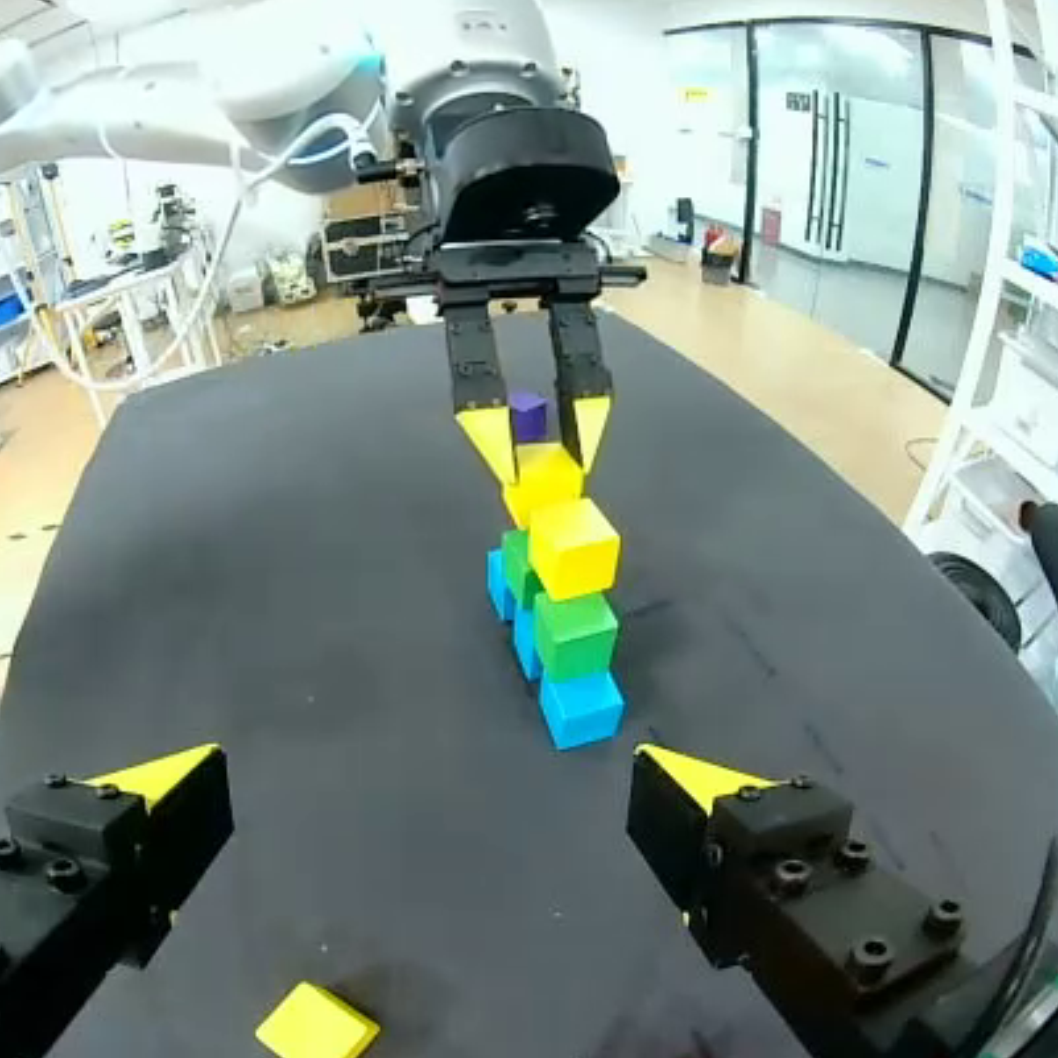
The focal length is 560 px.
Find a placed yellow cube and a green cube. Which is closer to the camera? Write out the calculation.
Placed yellow cube: at (552, 478), depth ≈ 25.5 cm
Green cube: at (576, 631), depth ≈ 22.8 cm
Compare the depths: 22.8 < 25.5
Closer: green cube
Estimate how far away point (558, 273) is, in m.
0.232
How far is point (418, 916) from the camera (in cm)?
19.3
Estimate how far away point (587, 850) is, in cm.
21.1
